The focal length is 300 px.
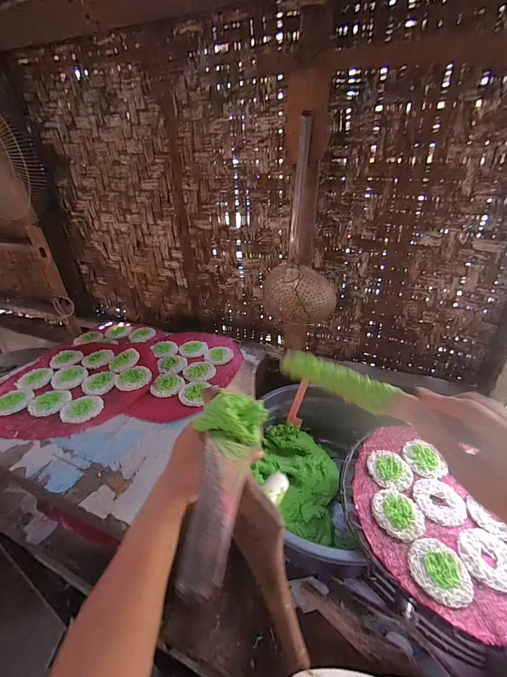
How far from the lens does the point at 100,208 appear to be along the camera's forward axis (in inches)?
41.30

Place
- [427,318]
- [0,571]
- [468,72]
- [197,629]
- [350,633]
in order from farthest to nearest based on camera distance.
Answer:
[0,571] → [427,318] → [468,72] → [197,629] → [350,633]

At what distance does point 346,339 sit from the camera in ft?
3.129

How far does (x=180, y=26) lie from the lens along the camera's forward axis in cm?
70.9

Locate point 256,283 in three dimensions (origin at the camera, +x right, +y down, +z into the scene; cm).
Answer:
(1.0, -17.8, 96.6)

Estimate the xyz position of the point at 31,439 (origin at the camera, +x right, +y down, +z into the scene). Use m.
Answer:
(-0.430, 0.195, 0.575)

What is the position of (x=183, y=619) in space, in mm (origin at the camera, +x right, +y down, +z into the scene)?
(-123, 488, 517)

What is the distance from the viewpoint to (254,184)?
0.816 metres

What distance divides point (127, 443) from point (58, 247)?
95.2 centimetres

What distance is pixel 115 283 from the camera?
3.985 feet

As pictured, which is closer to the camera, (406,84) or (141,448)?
(141,448)

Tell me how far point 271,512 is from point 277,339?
73.7cm

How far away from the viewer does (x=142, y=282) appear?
114.0cm

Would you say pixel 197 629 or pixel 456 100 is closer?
pixel 197 629

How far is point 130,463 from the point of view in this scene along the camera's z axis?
524 millimetres

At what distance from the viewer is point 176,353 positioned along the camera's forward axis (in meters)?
0.834

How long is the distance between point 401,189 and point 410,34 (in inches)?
11.18

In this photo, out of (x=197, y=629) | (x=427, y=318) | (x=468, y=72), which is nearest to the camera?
(x=197, y=629)

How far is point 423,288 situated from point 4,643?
1713 mm

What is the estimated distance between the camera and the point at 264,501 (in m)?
0.343

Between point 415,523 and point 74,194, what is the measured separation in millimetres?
1334

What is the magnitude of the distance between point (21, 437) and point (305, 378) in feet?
2.014

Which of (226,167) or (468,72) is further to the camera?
(226,167)
